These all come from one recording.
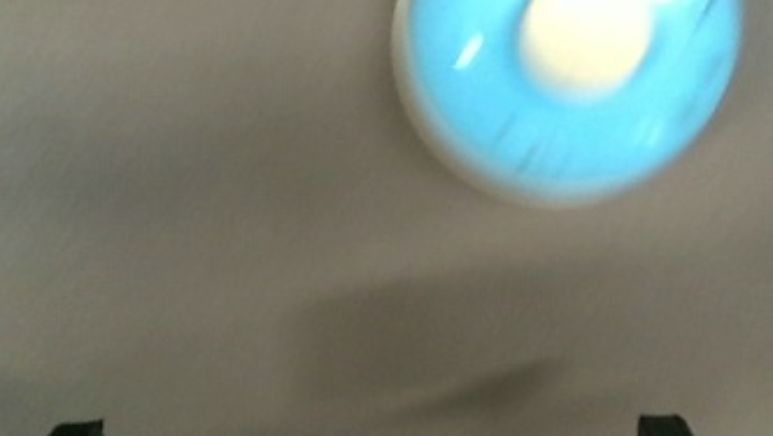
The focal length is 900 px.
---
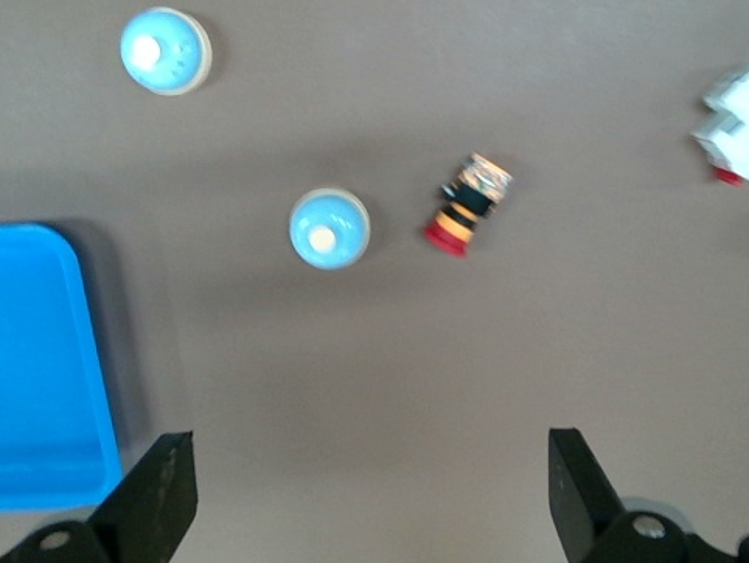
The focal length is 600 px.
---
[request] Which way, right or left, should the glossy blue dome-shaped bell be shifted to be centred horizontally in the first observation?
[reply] left
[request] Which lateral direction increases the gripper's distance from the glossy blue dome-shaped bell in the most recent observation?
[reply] right
